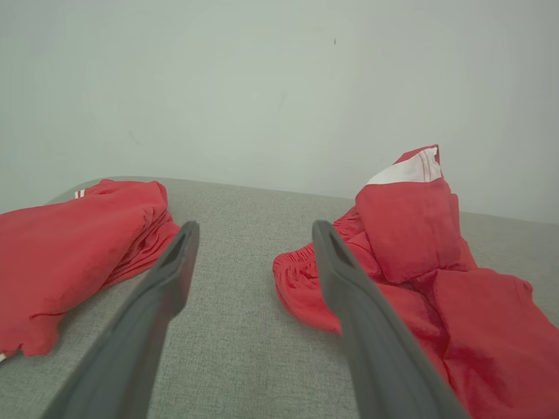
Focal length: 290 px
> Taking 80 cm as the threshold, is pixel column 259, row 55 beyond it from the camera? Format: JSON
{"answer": false}
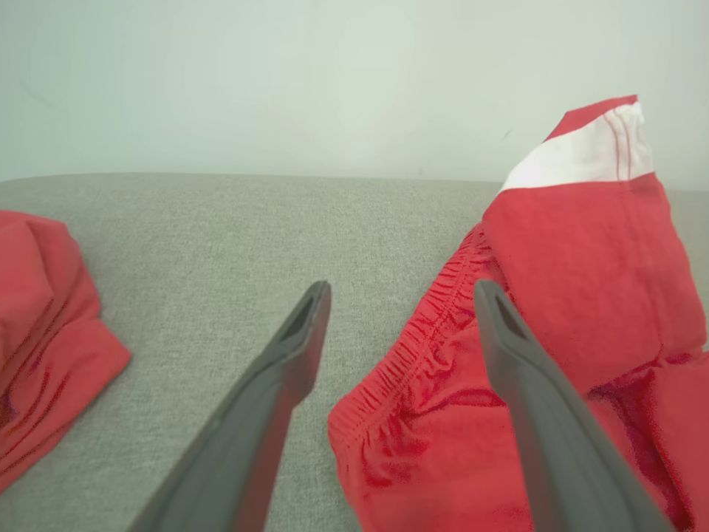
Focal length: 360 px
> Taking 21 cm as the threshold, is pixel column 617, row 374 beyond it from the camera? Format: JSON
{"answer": false}
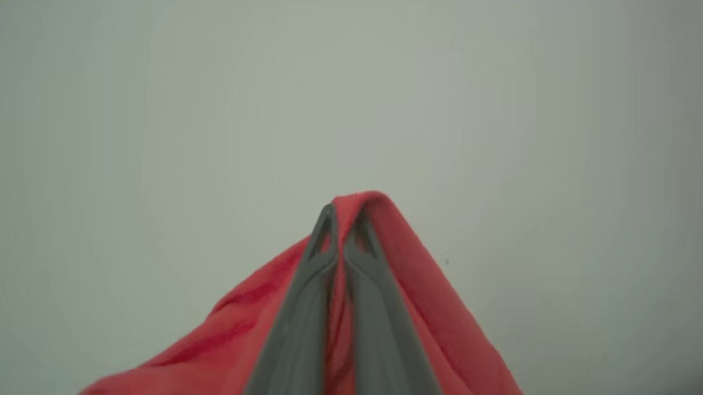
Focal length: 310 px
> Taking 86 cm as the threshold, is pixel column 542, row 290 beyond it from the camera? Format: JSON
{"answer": false}
